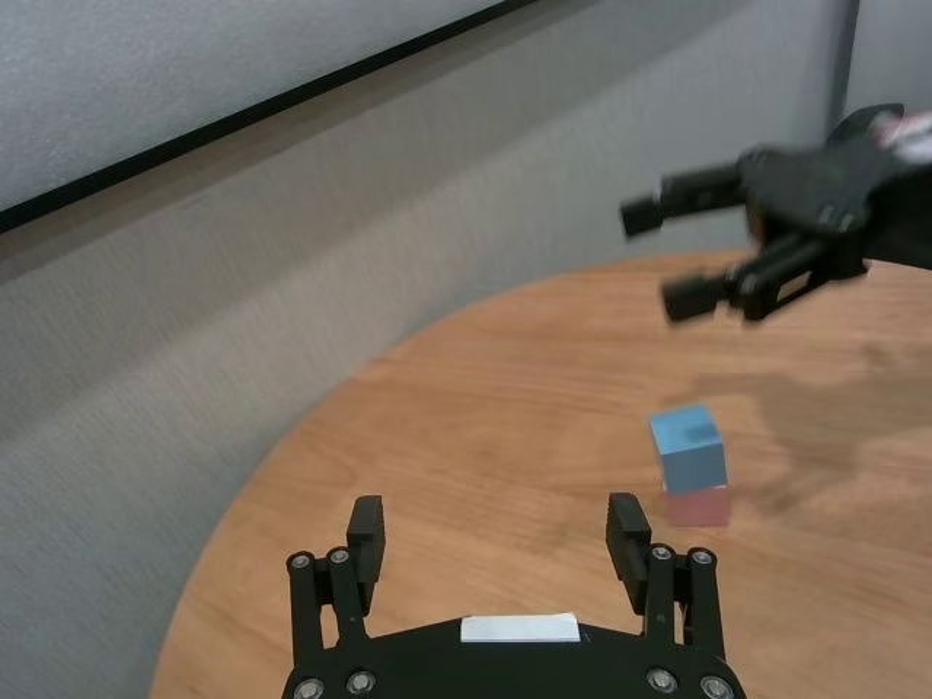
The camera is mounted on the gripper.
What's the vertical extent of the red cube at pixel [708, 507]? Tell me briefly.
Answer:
It stands 26 mm high.
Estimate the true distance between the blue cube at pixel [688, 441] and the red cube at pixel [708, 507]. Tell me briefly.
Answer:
Looks like 44 mm.
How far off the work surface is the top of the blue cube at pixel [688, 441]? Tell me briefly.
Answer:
It reaches 60 mm.
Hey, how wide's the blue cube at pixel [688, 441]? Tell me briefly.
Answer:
About 29 mm across.
